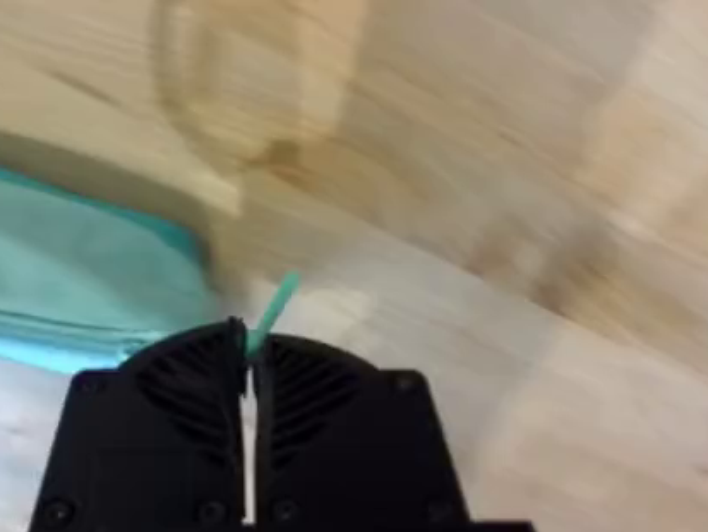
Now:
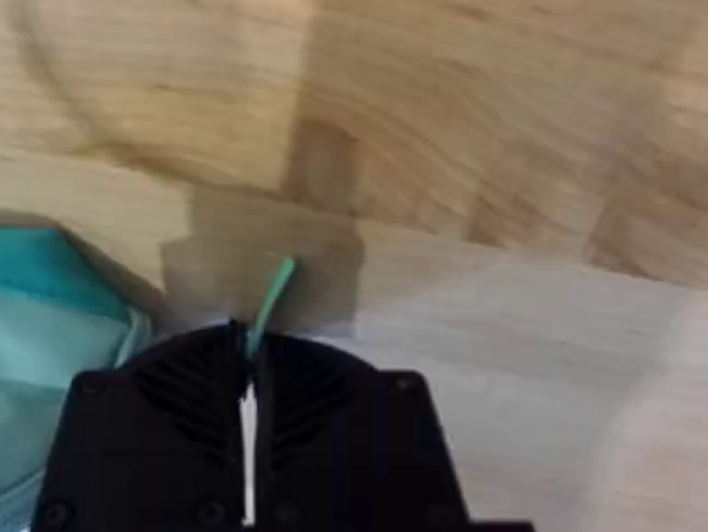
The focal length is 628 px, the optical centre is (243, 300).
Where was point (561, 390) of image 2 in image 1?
[496, 382]
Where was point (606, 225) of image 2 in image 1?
[544, 275]
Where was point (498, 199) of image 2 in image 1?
[489, 247]
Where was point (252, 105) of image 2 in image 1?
[366, 158]
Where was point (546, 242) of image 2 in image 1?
[509, 279]
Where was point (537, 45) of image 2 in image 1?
[530, 164]
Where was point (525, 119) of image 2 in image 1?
[515, 203]
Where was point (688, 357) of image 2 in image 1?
[574, 371]
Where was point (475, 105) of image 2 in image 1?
[490, 188]
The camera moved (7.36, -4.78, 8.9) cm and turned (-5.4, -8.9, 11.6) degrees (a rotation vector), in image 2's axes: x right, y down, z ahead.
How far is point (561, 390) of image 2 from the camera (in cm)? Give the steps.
Same point in image 1: (496, 382)
Lens distortion: small
Without the rotation = (496, 382) rotated by (5.4, 8.9, -11.6) degrees = (622, 260)
Parallax in y = 260 - 390 = -130 px
Pixels from centre = 260 - 300 = -40 px
Depth = (focal length * move down - pixels from centre * move ahead) / parallax = (628 * (-4.78) - (-40) * 8.9) / (-130) = (-3001.84 - (-356)) / (-130) = -2645.84 / (-130) = 20.4 cm
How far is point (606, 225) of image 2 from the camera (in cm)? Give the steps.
Same point in image 1: (544, 275)
Lens distortion: small
Without the rotation = (544, 275) rotated by (5.4, 8.9, -11.6) degrees = (660, 133)
Parallax in y = 133 - 225 = -92 px
Pixels from centre = 133 - 300 = -167 px
Depth = (focal length * move down - pixels from centre * move ahead) / parallax = (628 * (-4.78) - (-167) * 8.9) / (-92) = (-3001.84 - (-1486.3)) / (-92) = -1515.54 / (-92) = 16.5 cm
